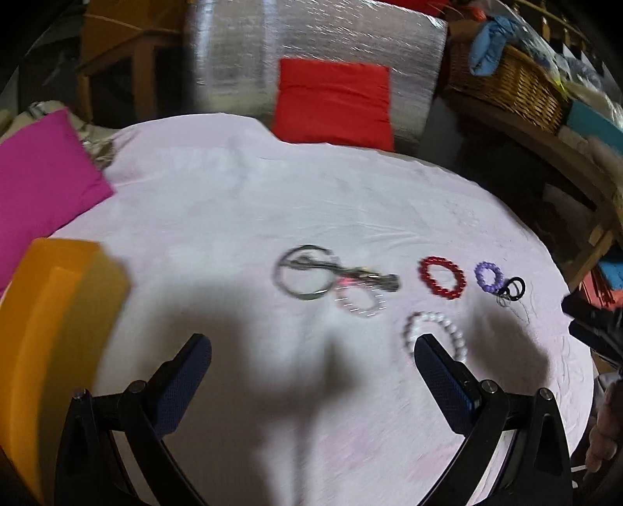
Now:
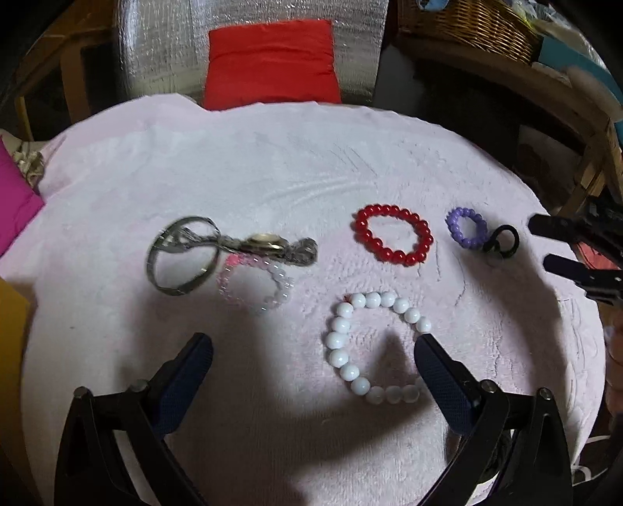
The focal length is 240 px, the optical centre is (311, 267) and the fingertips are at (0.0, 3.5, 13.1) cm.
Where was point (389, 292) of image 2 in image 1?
[441, 313]
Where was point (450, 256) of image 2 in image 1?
[476, 296]
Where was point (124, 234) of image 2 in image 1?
[238, 244]
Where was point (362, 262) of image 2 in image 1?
[424, 293]
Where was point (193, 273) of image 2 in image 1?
[316, 286]
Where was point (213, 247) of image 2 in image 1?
[330, 270]
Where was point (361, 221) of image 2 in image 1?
[423, 267]
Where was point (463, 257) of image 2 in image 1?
[484, 297]
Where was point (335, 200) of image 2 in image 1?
[405, 249]
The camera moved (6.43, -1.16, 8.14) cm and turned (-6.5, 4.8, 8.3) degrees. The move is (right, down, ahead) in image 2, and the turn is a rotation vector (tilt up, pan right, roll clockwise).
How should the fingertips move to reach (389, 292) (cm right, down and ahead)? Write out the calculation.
Match in image 1: (441, 313)
Lens distortion: too large to triangulate
Depth by eye: about 14.0 cm
Right of the camera: about 4.7 cm
Down from the camera: about 1.5 cm
Offset = (right, down, depth) - fingertips = (4.7, 1.5, 14.0) - (0.0, 3.5, 13.1) = (4.7, -2.0, 0.9) cm
Would the fingertips close on that exact spot? maybe
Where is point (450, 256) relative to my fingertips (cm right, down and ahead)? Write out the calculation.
Match in image 1: (476, 296)
Lens distortion: too large to triangulate
Depth by eye: about 17.1 cm
Right of the camera: about 11.3 cm
Down from the camera: about -0.9 cm
Offset = (right, down, depth) - fingertips = (11.3, -0.9, 17.1) - (0.0, 3.5, 13.1) = (11.3, -4.4, 4.0) cm
Would the fingertips close on that exact spot? no
